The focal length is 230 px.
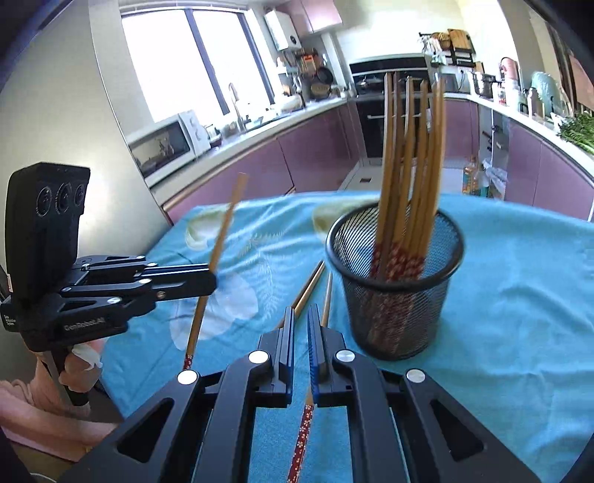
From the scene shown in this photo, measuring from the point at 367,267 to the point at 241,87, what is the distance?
2.198m

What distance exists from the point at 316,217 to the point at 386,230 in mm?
186

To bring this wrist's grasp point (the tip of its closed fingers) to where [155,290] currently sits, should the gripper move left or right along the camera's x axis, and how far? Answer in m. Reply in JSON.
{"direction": "left", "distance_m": 0.086}

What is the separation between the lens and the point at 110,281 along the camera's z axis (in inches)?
5.03

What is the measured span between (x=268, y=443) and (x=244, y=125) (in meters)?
1.750

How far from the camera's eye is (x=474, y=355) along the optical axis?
131mm

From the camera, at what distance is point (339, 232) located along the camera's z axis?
0.154 m

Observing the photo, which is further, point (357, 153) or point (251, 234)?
point (357, 153)

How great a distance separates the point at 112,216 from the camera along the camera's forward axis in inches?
15.95

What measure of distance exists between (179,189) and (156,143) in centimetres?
30.6

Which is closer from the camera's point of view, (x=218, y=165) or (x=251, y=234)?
(x=251, y=234)

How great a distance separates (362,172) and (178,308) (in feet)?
7.431

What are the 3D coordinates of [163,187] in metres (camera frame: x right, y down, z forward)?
(-0.438, -0.225, 0.623)

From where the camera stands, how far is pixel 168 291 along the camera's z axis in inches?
4.80

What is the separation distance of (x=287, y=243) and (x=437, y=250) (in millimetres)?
215

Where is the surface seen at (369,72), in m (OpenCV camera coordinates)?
(0.758, -1.962, 1.748)

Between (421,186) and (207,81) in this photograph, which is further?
(207,81)

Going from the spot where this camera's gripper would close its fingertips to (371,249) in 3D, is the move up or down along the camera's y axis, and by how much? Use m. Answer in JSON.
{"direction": "up", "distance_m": 0.043}

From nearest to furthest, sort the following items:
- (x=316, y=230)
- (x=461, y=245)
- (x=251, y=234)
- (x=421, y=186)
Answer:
(x=461, y=245) → (x=421, y=186) → (x=316, y=230) → (x=251, y=234)

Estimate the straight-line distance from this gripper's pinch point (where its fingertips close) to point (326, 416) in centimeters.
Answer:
8.7

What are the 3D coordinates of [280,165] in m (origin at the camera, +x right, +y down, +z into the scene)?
(-0.094, -0.476, 1.119)

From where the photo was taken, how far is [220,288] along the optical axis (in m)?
0.290

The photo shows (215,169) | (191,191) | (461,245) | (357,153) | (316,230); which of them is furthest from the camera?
(357,153)

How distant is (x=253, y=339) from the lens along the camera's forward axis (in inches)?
8.54

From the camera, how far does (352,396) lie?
0.063m

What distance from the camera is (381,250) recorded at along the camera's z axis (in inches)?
6.35

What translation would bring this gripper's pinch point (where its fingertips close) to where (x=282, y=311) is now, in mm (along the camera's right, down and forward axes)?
(-18, 20, 106)
